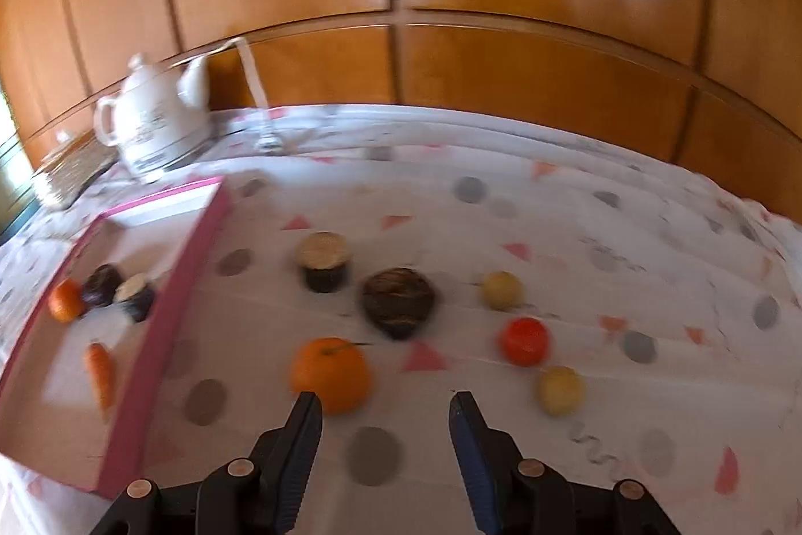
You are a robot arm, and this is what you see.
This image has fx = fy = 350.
Q: For an observer opposite the camera and looking at it, does the dark round fruit at (397,300) appear to the left of the small red fruit at (524,341)?
A: No.
Q: Which way should the wrist shift in the image, right or left, to go from hovering above the small red fruit at (524,341) to hovering above the dark round fruit at (397,300)?
A: Left.
